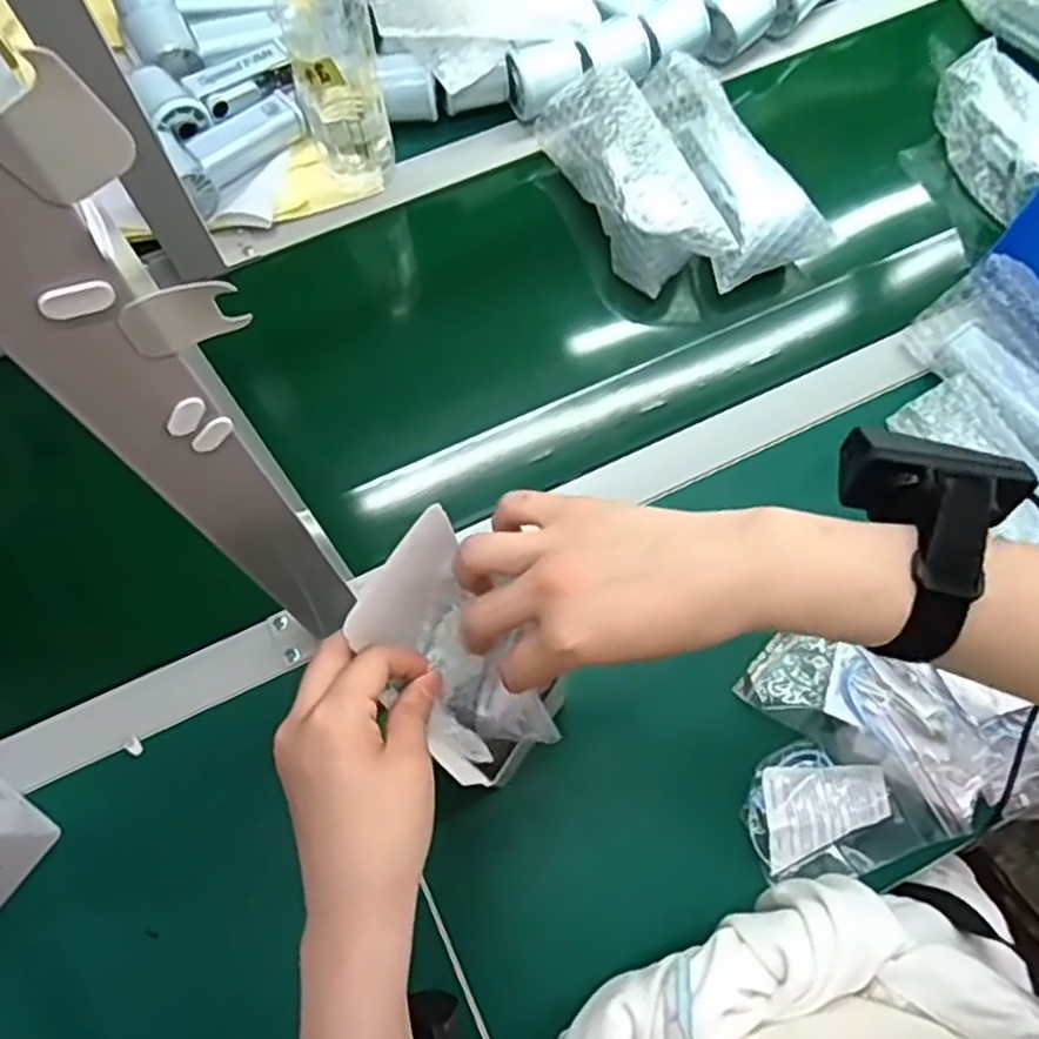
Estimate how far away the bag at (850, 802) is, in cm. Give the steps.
Edges: (739, 816), (933, 816)
Real size ≈ 12.4 cm
Size in the image = 933 - 739 = 194 px
Focal length ≈ 790 px
Distance from the camera = focal length * real size / size in the image = 790 * 12.4 / 194 = 50.5 cm
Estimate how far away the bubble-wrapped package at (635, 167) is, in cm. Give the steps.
Edges: (572, 82), (683, 267)
Real size ≈ 18.2 cm
Size in the image = sqrt((683 - 572)^2 + (267 - 82)^2) = 216 px
Distance from the camera = focal length * real size / size in the image = 790 * 18.2 / 216 = 66.6 cm
